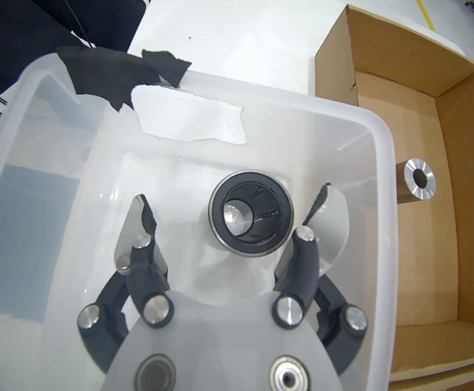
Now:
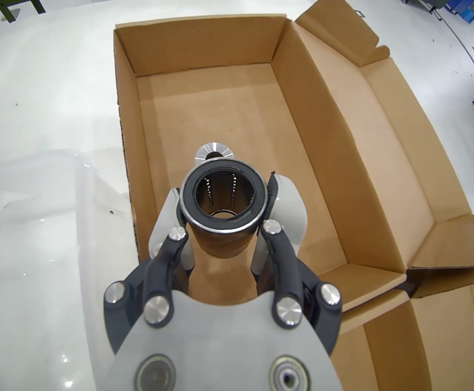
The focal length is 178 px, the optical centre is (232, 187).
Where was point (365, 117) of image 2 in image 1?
out of view
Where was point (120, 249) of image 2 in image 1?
hidden
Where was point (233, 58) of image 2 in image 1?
[411, 80]
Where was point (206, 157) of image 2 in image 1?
[411, 173]
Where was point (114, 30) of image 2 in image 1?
[347, 9]
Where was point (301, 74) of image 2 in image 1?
out of view
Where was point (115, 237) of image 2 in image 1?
hidden
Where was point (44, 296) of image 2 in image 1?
[180, 247]
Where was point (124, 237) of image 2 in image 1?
hidden
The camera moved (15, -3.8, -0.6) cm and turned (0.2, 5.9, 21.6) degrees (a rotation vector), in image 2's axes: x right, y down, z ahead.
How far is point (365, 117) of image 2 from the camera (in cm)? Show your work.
Match in image 1: out of view, so can't triangulate
Depth ≈ 21.3 cm
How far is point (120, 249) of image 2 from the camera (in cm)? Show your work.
Match in image 1: hidden, so can't triangulate
Depth ≈ 18.1 cm
